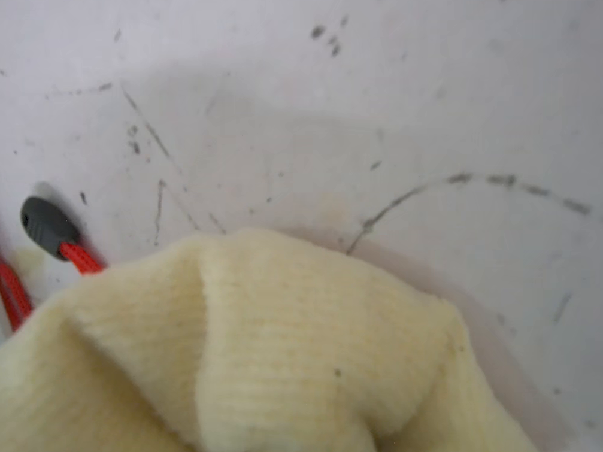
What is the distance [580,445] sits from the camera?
0.260 feet

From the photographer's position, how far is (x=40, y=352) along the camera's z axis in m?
0.067

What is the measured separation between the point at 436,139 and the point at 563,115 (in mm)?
20

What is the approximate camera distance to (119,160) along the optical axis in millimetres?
109

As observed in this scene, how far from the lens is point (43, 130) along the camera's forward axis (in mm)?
119

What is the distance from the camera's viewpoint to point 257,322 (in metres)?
0.068

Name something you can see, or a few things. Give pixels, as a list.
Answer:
- pale yellow cloth (235, 395)

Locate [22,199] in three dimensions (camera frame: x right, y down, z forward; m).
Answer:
(-0.092, -0.008, 0.134)

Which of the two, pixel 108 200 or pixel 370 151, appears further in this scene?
pixel 108 200

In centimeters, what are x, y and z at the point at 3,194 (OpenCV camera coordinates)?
(-10.1, -1.0, 13.8)

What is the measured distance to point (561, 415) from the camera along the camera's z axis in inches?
3.12

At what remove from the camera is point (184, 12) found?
87mm

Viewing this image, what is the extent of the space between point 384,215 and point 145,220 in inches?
2.66

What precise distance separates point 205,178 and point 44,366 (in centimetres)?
4.9

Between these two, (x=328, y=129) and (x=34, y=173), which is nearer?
(x=328, y=129)

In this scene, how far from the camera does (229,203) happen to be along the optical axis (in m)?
0.098

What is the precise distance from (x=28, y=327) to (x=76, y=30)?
0.070 meters

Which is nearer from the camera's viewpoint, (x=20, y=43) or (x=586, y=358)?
(x=586, y=358)
